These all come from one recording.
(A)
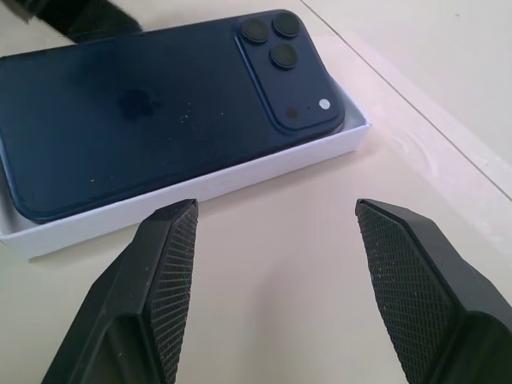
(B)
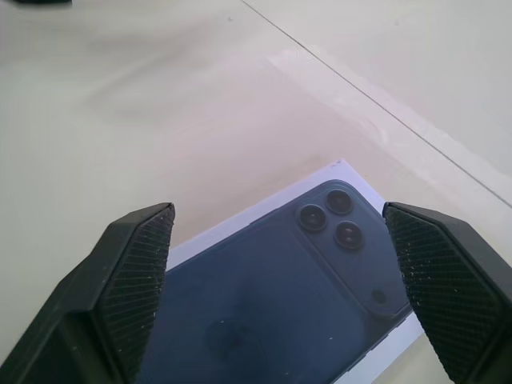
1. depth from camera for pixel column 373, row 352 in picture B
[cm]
~14.6 cm.
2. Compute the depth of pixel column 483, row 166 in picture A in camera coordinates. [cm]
~20.6 cm.
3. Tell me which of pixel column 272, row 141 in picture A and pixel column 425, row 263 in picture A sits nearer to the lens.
Pixel column 425, row 263 in picture A.
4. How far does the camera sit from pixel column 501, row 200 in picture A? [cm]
~19.4 cm.
